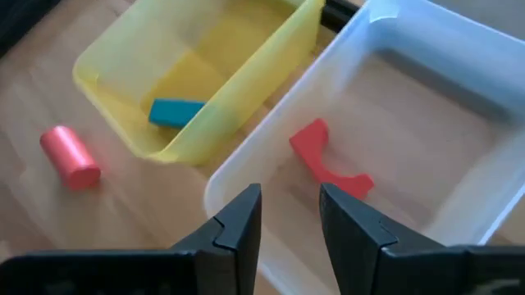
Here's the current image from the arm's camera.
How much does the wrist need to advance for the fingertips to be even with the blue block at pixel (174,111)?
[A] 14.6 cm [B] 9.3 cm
[A] 14.6 cm
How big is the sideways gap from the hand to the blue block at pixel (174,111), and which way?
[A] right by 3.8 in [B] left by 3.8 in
[B] left by 3.8 in
